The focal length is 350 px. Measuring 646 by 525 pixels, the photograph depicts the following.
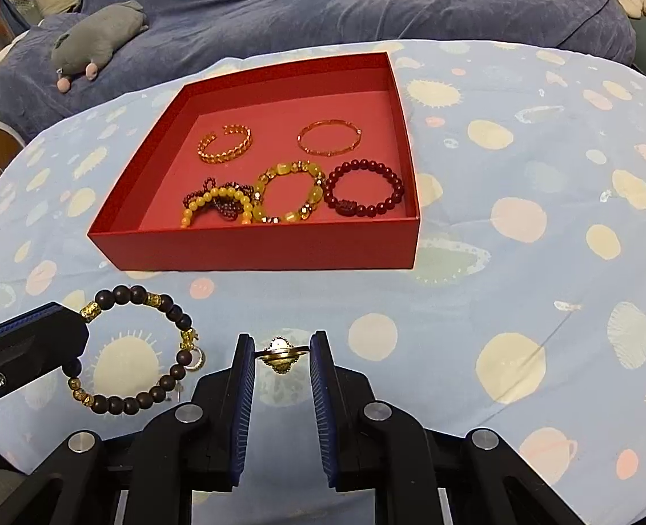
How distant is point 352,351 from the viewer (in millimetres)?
206

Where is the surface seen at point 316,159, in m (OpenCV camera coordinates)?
(-0.005, -0.093, 0.311)

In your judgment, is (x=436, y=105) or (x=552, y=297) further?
(x=436, y=105)

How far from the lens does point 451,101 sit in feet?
1.110

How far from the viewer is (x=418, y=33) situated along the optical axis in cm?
76.0

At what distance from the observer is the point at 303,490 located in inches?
6.34

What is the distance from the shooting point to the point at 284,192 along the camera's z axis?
0.292 meters

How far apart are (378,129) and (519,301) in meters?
0.205

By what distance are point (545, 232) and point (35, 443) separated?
1.408 feet

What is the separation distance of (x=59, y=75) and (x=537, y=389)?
1431 mm

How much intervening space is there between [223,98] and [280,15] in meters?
0.623

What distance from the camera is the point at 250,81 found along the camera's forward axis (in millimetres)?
363

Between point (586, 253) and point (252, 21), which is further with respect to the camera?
point (252, 21)

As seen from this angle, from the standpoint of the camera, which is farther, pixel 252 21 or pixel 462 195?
pixel 252 21

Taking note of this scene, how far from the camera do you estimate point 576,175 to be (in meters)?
0.254

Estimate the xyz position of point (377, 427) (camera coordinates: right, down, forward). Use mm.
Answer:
(13, 38, 75)

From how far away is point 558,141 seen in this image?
28.1 cm

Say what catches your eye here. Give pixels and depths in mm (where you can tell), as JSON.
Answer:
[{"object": "bracelet", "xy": [136, 352]}, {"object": "red tray", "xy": [259, 254], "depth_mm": 232}, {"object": "small gold ring", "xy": [280, 354]}]
